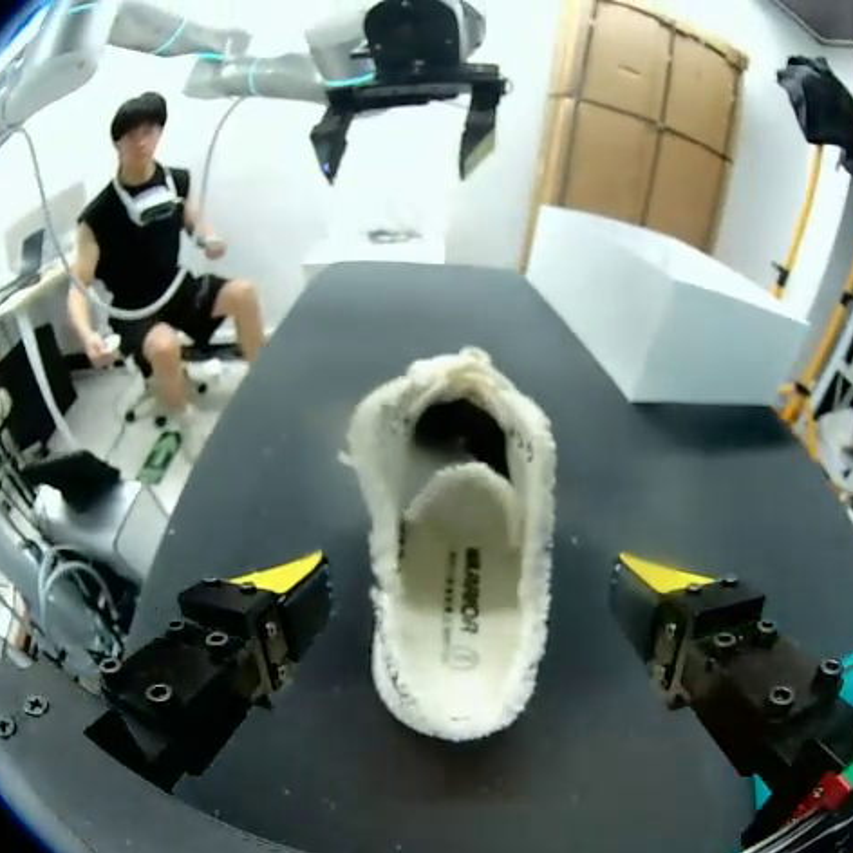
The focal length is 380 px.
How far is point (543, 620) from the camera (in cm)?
14.3
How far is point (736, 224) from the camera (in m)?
1.298
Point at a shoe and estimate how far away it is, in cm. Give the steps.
Location: (456, 664)
Edge pixels: (372, 557), (552, 534)
Apparent size = √((552 − 372)² + (557 − 534)²) = 181 px
Physical size ≈ 7.5 cm
Distance from the camera = focal length × physical size ÷ apparent size = 380 × 7.5 ÷ 181 = 15.7 cm
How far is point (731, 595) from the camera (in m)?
0.067
